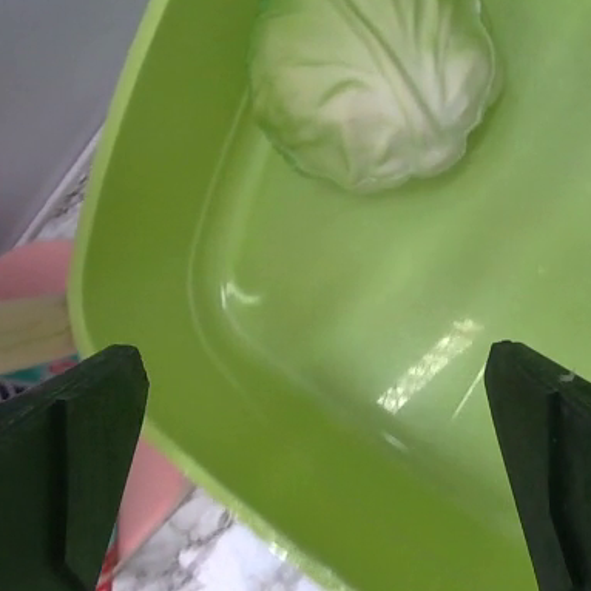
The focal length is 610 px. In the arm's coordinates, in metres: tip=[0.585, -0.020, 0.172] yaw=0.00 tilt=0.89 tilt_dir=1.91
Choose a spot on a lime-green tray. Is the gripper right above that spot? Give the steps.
Lime-green tray: pixel (306, 431)
Going straight down, the gripper lands at: (449, 306)
Error right in the image: about -0.068 m
Error up in the image: about -0.061 m
Image right, in the arm's axes = (cos(yaw), sin(yaw)) = (cos(0.00), sin(0.00)) = (1.000, 0.000)
Image up, in the arm's axes = (-sin(yaw), cos(yaw)) = (0.000, 1.000)
Move = error right * image right + error up * image up = -0.068 * (1.000, 0.000) + (-0.061) * (0.000, 1.000) = (-0.068, -0.061) m
Goal = tip + move = (0.585, -0.020) + (-0.068, -0.061) = (0.517, -0.081) m
Length of the move = sqrt((-0.068)^2 + (-0.061)^2) = 0.091 m
Lined up (within 0.02 m)? 0.091 >= 0.02, so no
